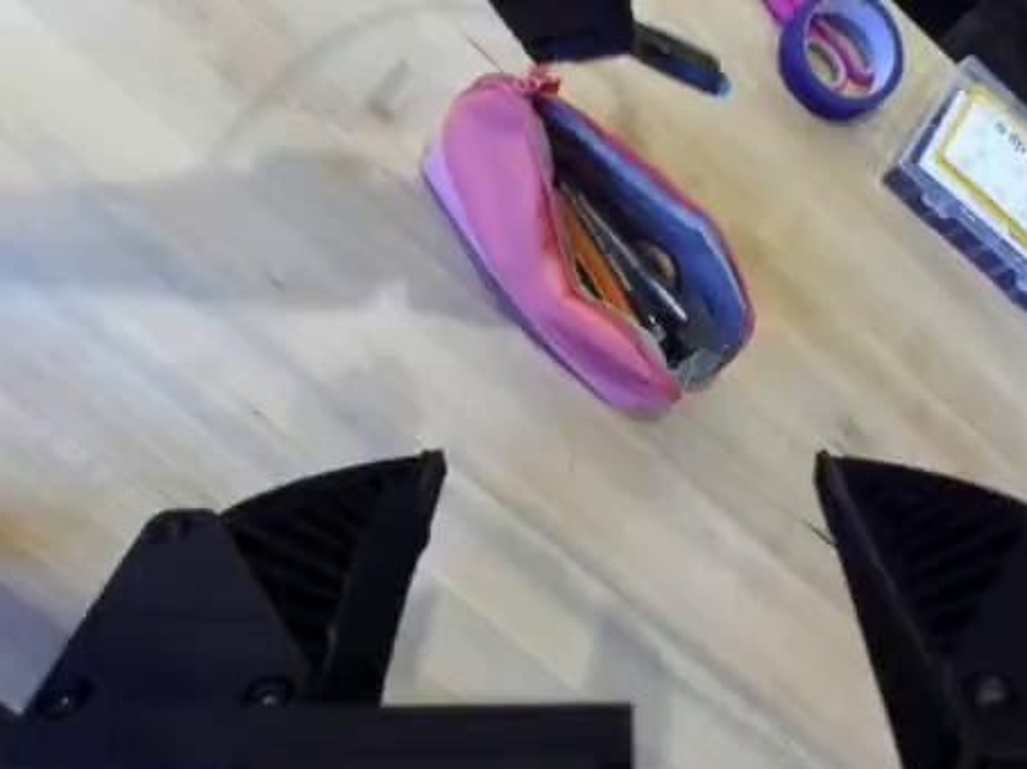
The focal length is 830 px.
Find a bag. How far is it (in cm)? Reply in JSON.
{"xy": [604, 259], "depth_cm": 51.5}
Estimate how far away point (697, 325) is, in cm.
51.3
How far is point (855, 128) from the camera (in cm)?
65.6
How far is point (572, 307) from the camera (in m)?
0.483
